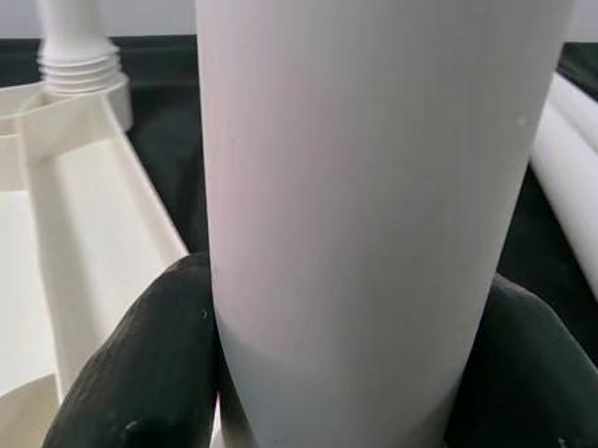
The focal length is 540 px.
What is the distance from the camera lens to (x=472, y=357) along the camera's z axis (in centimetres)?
7.1

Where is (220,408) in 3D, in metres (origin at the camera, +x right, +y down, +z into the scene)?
(-0.011, 0.026, 0.076)

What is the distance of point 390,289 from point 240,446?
3.5cm

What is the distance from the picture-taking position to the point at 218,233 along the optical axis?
6.3 centimetres

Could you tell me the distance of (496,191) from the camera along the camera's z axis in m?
0.057

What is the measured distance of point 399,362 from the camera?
62mm

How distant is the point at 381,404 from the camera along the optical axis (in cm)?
6.4

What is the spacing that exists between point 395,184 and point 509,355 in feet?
0.093

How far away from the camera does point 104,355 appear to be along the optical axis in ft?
0.211

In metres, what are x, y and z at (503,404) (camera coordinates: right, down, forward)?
(0.025, 0.022, 0.065)

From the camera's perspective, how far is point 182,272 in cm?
7.6

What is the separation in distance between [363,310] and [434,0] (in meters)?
0.031

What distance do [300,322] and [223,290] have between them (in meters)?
0.011

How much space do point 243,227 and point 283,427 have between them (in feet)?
0.090

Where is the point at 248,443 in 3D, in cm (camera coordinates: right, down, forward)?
(-0.7, 3.0, 7.3)

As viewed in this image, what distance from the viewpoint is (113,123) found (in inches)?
14.71

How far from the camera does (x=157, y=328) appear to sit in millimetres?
66
